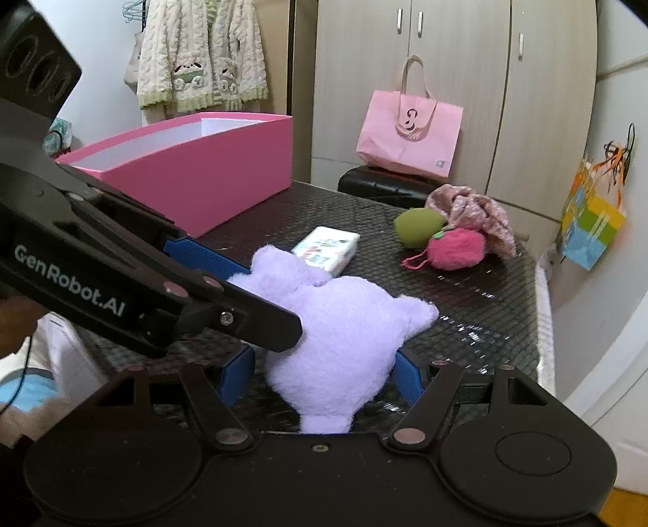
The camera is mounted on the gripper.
Is the surface at (514, 356) nearer to the camera than the surface at (114, 198), or the other way round?
The surface at (114, 198)
What's the camera's distance to the surface at (116, 303) (centimeters)?
About 6.5 cm
From the camera, how far is the surface at (404, 325) (centimeters)?
About 14.1 cm
depth of the surface at (143, 199)
Answer in centimeters.
About 23.5 cm
What distance separates the surface at (412, 153) from the camera (centimeters)?
About 86.8 cm
